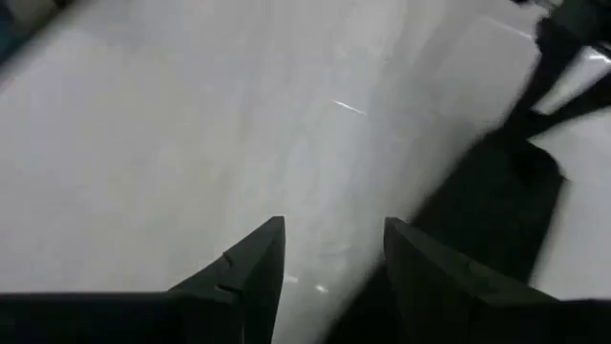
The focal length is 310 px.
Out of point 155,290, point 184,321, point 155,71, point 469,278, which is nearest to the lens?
point 184,321

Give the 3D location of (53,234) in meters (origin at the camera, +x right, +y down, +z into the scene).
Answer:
(-0.107, 0.026, 0.131)

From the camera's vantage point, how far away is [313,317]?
5.57 inches

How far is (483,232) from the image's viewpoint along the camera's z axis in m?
0.181

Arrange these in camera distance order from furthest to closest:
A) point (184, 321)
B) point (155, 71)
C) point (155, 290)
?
1. point (155, 71)
2. point (155, 290)
3. point (184, 321)

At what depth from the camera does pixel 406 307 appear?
8.6 cm

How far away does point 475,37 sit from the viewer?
0.853ft

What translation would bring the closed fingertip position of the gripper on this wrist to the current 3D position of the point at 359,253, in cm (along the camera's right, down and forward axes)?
(1.8, 2.3, 4.9)

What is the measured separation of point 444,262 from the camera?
0.234 feet

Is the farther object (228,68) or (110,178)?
(228,68)

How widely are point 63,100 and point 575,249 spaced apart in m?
0.306

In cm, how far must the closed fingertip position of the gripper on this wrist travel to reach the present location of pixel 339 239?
5.3

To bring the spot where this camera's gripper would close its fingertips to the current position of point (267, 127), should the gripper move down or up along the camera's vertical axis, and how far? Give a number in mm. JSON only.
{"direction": "up", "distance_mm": 45}

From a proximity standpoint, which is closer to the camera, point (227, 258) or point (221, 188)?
point (227, 258)

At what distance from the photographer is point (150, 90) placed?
0.168 metres

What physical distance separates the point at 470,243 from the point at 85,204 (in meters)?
0.199

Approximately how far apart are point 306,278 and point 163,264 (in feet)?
0.214

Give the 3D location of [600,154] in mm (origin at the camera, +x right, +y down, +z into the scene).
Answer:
(227, -15, 235)

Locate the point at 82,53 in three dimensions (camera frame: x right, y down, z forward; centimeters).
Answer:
(-12.1, -6.5, 16.7)

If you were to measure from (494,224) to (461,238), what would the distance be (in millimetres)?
27

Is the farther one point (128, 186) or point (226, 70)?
point (226, 70)

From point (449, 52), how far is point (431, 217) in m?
0.144

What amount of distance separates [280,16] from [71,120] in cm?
14.3

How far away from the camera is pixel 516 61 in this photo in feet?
0.845

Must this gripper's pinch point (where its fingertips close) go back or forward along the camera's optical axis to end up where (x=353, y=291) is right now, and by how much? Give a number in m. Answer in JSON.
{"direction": "forward", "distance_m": 0.041}

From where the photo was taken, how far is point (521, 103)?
0.680ft

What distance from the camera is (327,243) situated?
157mm
